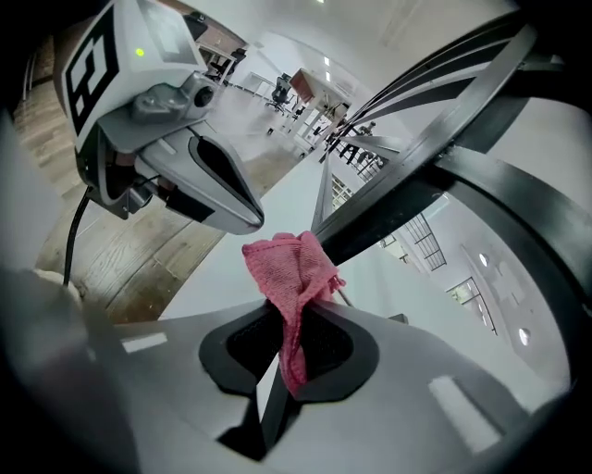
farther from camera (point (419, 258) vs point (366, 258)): point (419, 258)
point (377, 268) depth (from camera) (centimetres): 154
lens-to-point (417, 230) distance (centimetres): 399
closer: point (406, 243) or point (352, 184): point (352, 184)
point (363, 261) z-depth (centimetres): 180
